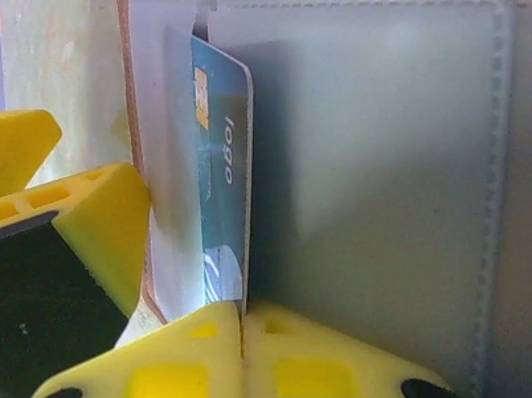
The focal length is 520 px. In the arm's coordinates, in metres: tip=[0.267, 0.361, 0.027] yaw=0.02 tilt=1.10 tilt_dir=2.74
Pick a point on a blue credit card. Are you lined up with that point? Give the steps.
Blue credit card: at (225, 191)
Where the gripper would land if lowered straight down: (295, 312)
Error right in the image ≈ -0.015 m
Error up in the image ≈ 0.022 m
Image right, in the arm's axes = (cos(yaw), sin(yaw)) = (cos(0.02), sin(0.02)) = (1.000, 0.020)
Image up, in the arm's axes = (-sin(yaw), cos(yaw)) = (-0.020, 1.000)
Move = error right × image right + error up × image up = -0.015 × (1.000, 0.020) + 0.022 × (-0.020, 1.000) = (-0.015, 0.022) m
Target = tip + move = (0.267, 0.361) + (-0.015, 0.022) = (0.252, 0.383) m
Distance to move = √((-0.015)² + 0.022²) = 0.027 m
Lined up (within 0.02 m)? 0.027 ≥ 0.02, so no
